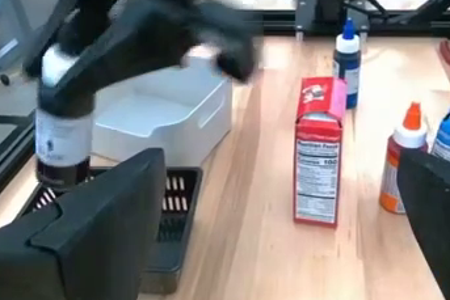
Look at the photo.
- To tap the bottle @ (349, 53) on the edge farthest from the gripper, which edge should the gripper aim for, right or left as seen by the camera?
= right
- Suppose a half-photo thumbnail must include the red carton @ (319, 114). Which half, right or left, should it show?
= right
